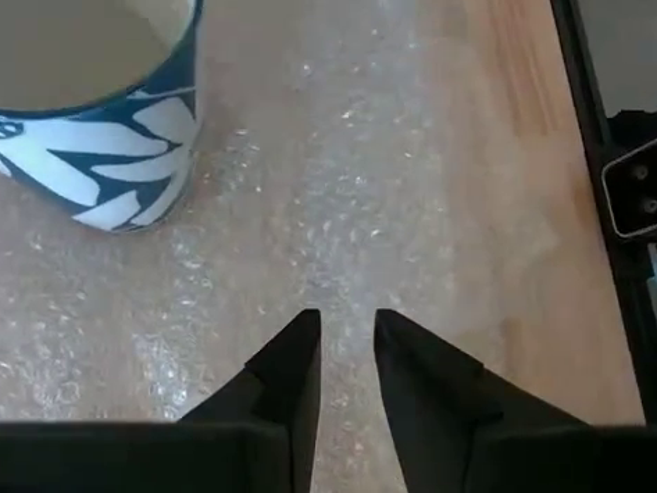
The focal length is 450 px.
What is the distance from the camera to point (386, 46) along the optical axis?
0.278 meters

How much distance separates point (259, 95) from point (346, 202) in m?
0.078

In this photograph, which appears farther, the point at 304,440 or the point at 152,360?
the point at 152,360

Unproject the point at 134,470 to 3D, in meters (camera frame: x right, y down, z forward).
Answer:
(-0.015, 0.018, 0.034)

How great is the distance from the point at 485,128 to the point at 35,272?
0.256 meters

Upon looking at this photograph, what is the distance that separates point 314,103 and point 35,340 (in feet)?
0.609

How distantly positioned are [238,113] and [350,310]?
0.403ft

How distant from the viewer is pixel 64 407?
189 millimetres

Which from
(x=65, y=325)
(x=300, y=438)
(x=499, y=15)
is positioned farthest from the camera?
(x=499, y=15)

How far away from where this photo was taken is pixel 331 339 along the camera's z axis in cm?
22.1

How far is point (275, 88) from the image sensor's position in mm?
254

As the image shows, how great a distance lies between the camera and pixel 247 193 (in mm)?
234

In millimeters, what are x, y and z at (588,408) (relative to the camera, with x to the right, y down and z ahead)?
(135, 85, 238)

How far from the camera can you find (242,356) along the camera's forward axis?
21.0cm

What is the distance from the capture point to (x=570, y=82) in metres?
0.301

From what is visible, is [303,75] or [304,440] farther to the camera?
[303,75]

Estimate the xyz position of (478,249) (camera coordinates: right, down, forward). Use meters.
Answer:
(0.082, 0.002, 0.252)

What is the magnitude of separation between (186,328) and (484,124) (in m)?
0.208

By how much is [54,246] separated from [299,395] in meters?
0.191

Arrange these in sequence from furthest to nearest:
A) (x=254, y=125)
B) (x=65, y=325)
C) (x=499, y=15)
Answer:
1. (x=499, y=15)
2. (x=254, y=125)
3. (x=65, y=325)

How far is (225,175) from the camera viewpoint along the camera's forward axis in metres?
0.234

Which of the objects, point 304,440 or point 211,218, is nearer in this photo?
point 304,440

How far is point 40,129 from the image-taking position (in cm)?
11.2
